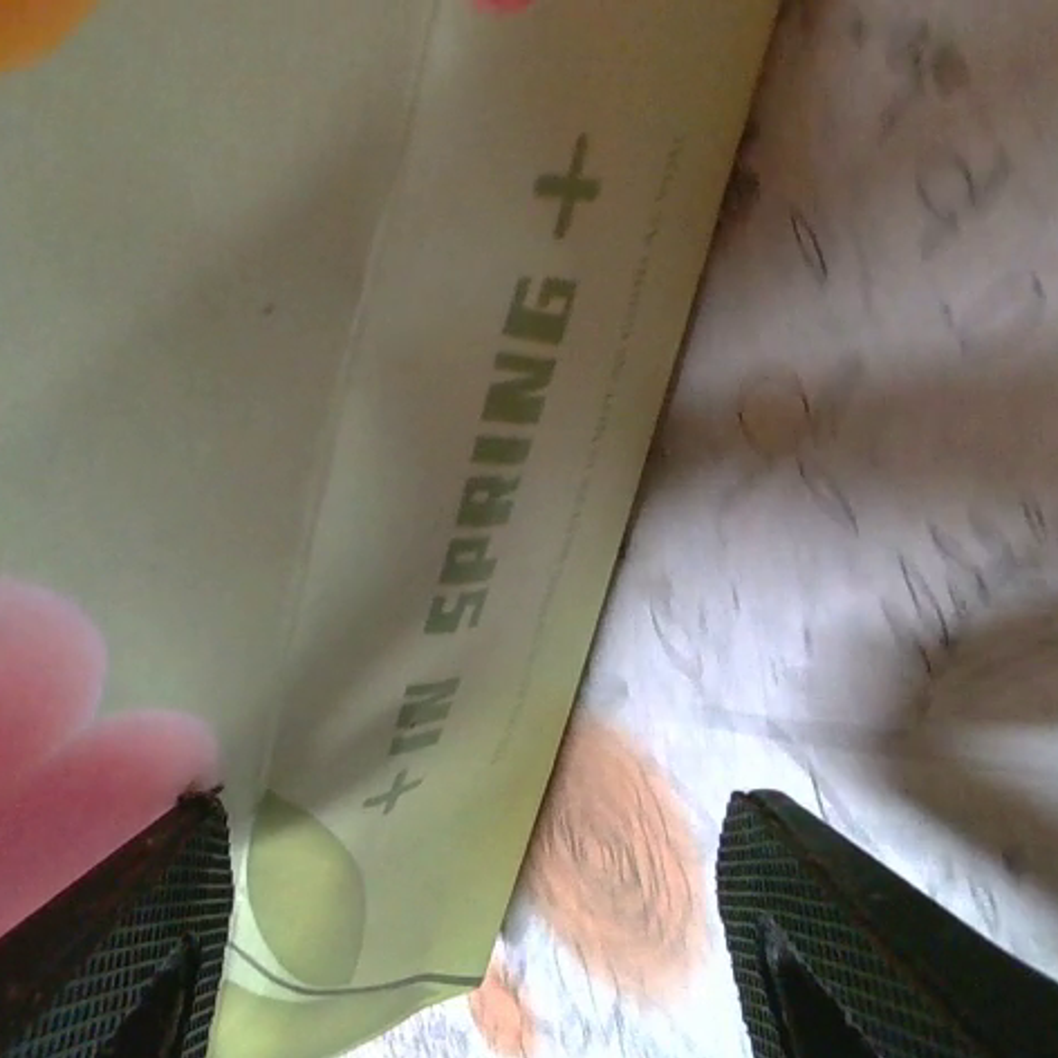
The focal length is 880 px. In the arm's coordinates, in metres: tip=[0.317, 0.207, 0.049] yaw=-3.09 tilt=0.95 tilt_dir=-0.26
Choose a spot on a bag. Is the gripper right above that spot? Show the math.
Bag: at (411, 673)
Spot straight below the gripper: (680, 752)
Offset right in the picture ≈ -0.018 m
Offset up in the picture ≈ 0.013 m
Picture right, in the arm's axes = (cos(yaw), sin(yaw)) = (cos(-3.09), sin(-3.09)) = (-0.999, -0.052)
Picture up, in the arm's axes = (-sin(yaw), cos(yaw)) = (0.052, -0.999)
Move = offset right × picture right + offset up × picture up = -0.018 × (-0.999, -0.052) + 0.013 × (0.052, -0.999) = (0.019, -0.012) m
Target = tip + move = (0.317, 0.207) + (0.019, -0.012) = (0.336, 0.195) m
Length of the move = √(0.019² + (-0.012)²) = 0.022 m
Lined up (within 0.02 m)? 0.022 ≥ 0.02, so no
